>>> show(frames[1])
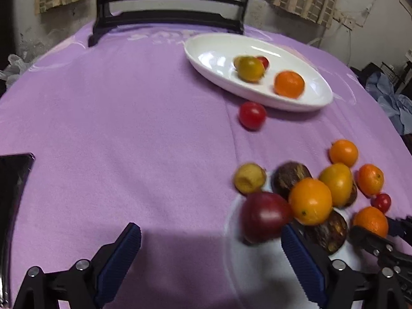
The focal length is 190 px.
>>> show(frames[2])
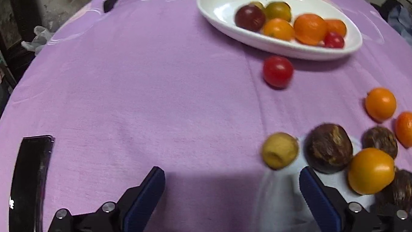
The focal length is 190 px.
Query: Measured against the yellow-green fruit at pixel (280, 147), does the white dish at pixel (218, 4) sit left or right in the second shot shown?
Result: left
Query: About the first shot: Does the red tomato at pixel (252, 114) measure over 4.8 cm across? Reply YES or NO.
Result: NO
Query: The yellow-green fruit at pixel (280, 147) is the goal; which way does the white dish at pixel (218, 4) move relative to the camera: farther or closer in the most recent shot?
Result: closer
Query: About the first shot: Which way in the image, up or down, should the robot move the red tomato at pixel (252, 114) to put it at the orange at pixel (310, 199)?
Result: down
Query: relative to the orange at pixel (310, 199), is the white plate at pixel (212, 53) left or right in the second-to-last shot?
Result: left
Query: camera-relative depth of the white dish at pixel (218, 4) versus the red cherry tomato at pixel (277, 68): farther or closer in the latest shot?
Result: farther
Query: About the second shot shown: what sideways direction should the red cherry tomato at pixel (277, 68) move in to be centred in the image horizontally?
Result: left
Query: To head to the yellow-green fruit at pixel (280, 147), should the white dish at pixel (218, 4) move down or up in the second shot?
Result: down
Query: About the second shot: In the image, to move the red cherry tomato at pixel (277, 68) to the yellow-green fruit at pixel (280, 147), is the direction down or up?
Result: down
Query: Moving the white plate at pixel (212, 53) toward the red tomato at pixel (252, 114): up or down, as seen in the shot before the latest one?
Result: down
